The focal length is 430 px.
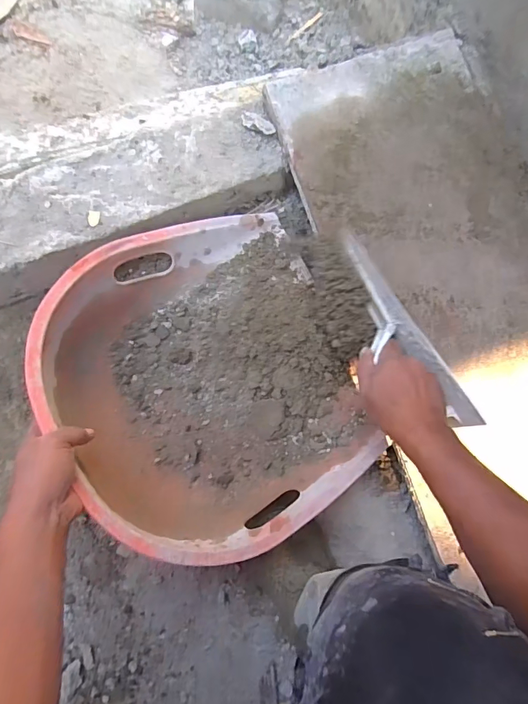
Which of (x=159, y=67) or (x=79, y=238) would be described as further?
(x=159, y=67)

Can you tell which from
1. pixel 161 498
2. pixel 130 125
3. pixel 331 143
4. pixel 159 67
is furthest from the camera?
pixel 159 67

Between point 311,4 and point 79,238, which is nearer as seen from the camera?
point 79,238

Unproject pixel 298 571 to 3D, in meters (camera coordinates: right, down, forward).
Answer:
(0.044, 0.286, 0.560)

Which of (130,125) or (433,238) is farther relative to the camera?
(130,125)

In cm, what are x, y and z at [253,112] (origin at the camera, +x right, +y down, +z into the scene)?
(-1.6, -35.8, 64.3)

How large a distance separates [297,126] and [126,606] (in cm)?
74.4

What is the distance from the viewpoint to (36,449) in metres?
0.43

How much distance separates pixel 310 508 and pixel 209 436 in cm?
17.9

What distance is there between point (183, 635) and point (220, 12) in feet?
3.97

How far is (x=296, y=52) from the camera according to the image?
906 mm

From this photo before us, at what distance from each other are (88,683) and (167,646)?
0.388 ft

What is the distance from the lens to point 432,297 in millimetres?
608

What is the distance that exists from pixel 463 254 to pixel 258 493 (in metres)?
0.45

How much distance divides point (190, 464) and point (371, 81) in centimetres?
61.9

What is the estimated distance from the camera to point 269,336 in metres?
0.63

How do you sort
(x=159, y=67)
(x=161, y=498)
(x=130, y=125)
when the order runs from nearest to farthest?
(x=161, y=498) < (x=130, y=125) < (x=159, y=67)

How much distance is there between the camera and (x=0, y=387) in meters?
0.64

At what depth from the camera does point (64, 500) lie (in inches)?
16.75

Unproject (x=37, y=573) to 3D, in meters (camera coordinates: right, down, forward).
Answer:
(-0.191, 0.187, 0.363)

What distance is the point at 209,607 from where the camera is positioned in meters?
0.64

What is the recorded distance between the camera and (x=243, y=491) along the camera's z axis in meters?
0.60

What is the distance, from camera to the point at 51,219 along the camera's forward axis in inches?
23.65
